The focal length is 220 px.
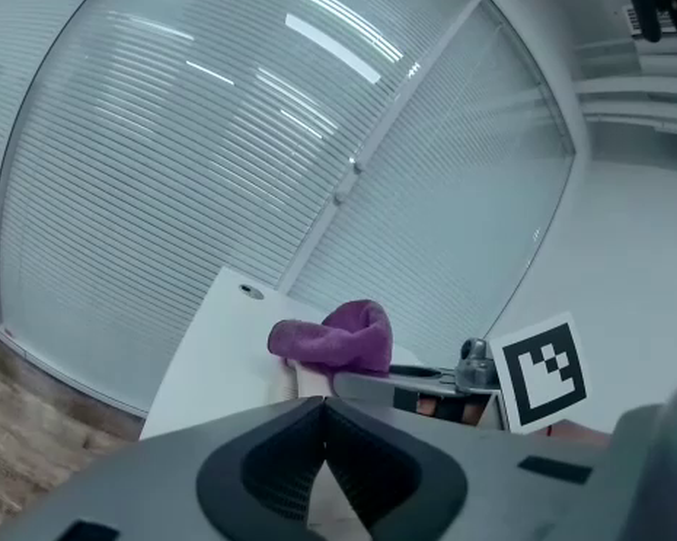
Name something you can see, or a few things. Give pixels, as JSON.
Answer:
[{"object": "cloth", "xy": [334, 338]}]

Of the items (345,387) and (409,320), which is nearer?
(345,387)

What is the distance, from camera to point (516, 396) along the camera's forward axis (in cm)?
9.6

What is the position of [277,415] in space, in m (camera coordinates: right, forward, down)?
(-0.025, 0.076, 0.059)

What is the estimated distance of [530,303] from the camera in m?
0.97

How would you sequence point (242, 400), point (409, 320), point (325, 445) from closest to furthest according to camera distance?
point (325, 445), point (242, 400), point (409, 320)

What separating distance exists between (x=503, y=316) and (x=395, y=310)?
28.54 inches

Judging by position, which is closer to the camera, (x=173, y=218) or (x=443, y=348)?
(x=173, y=218)

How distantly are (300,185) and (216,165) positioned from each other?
0.23m

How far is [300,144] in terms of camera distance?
0.55m

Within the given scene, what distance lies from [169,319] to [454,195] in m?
1.04

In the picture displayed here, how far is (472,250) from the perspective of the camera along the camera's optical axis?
2.768 ft

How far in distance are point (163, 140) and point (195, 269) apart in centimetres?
35.9

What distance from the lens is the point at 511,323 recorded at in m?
1.00

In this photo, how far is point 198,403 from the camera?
0.549ft

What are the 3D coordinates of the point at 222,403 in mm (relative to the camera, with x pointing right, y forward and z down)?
(-120, 186, 137)

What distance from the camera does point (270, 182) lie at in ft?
1.81

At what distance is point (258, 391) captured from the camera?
0.765ft
